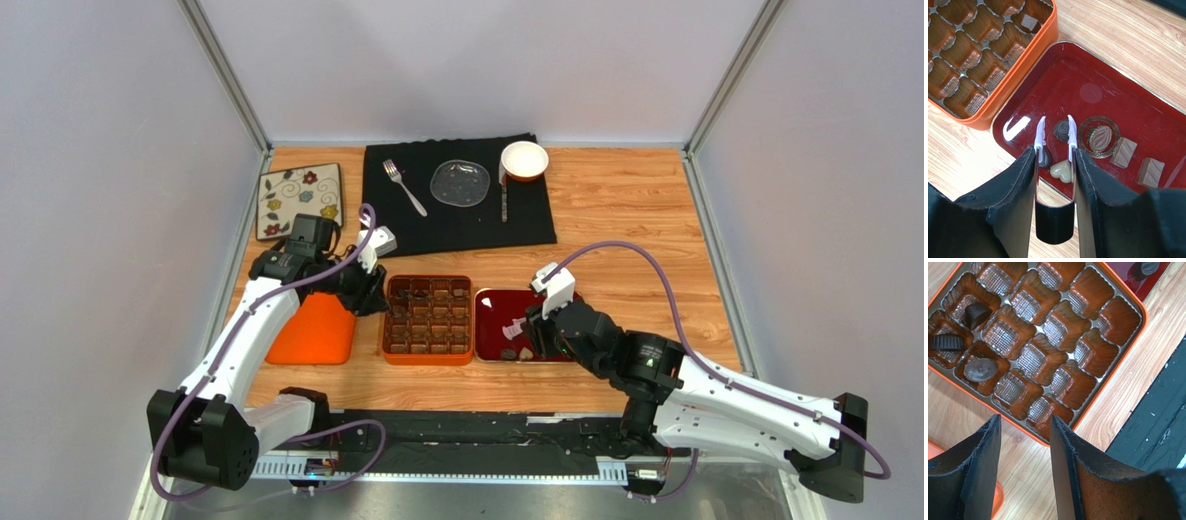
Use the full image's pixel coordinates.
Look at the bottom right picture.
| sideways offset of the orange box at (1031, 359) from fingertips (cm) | 0.5 to the right |
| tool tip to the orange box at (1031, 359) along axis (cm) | 12.5 |
